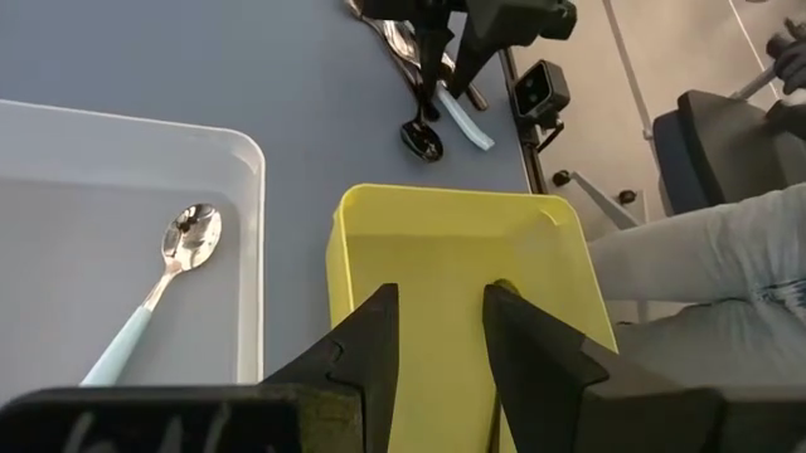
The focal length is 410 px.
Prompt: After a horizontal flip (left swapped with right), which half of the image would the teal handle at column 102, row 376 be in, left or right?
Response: right

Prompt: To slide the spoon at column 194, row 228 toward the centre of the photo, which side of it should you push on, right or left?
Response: left

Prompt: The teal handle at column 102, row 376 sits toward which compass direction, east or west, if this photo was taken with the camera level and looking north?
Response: west

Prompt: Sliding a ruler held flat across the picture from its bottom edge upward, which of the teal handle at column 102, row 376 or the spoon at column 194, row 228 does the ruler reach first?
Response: the teal handle

